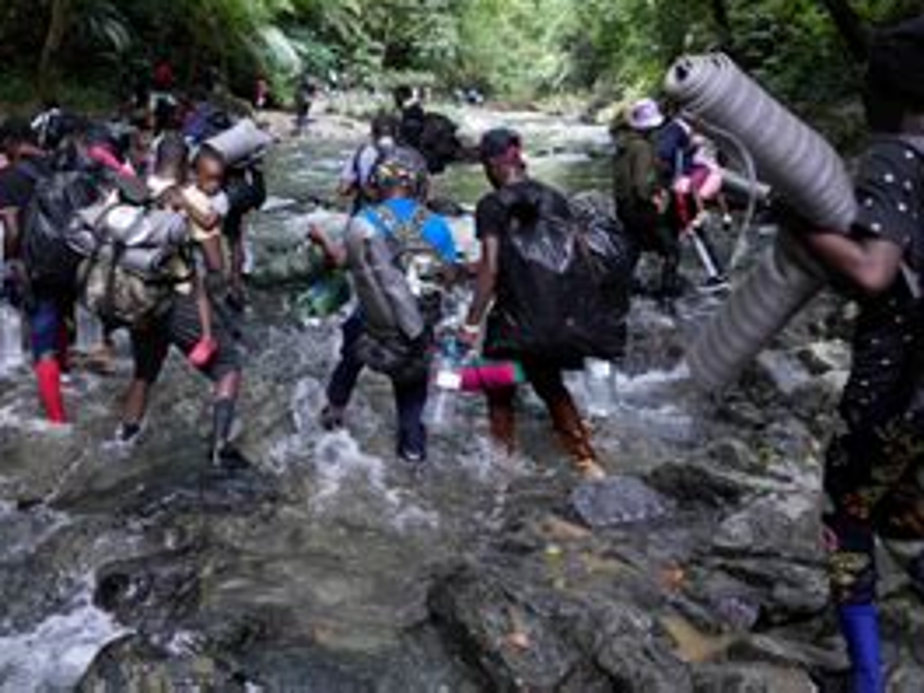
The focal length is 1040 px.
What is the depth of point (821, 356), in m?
6.895
